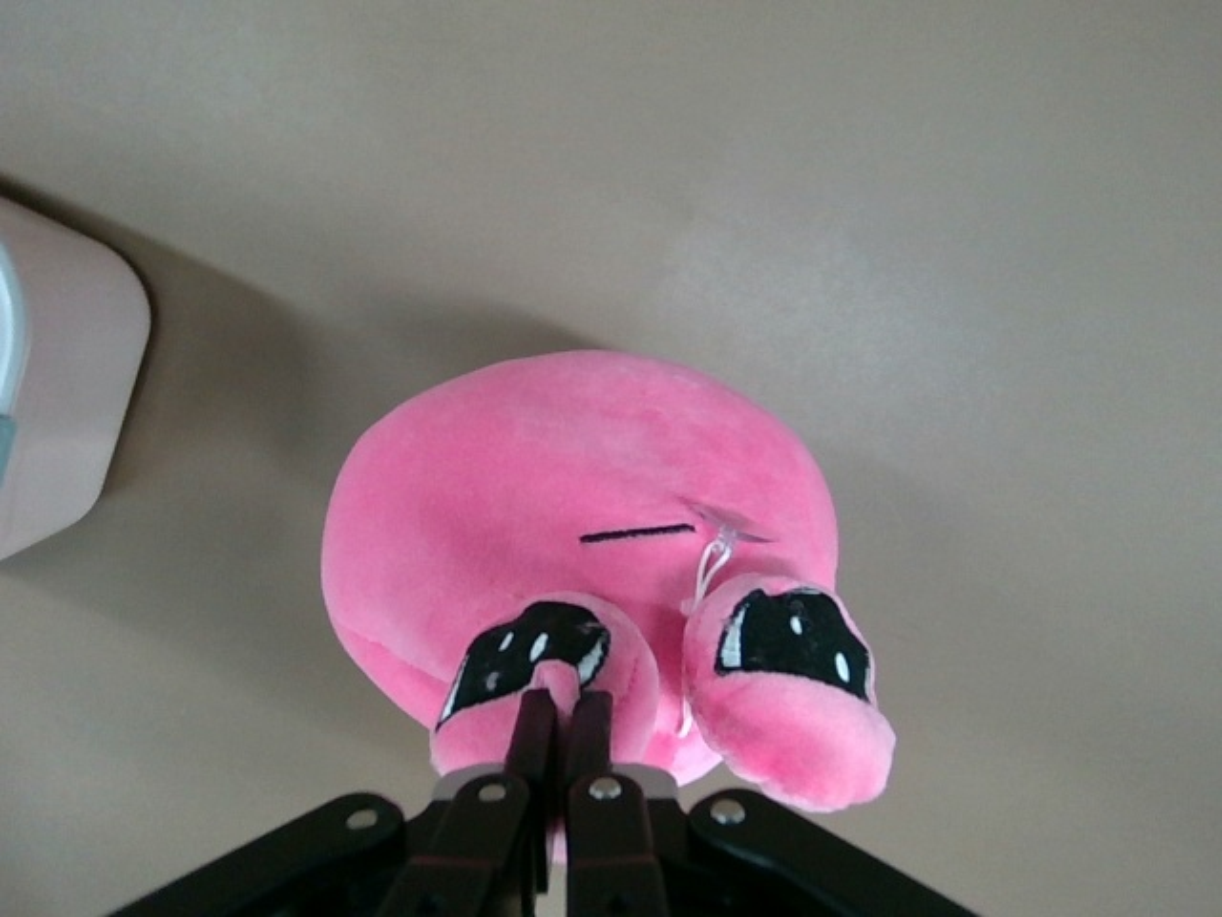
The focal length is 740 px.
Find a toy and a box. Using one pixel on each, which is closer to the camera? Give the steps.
Toy: at (575, 497), depth: about 22.4 cm
Box: at (58, 383), depth: about 37.6 cm
Depths: 22.4 < 37.6
Closer: toy
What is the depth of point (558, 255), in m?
0.446
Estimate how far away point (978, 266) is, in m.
0.436
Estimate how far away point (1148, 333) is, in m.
0.439
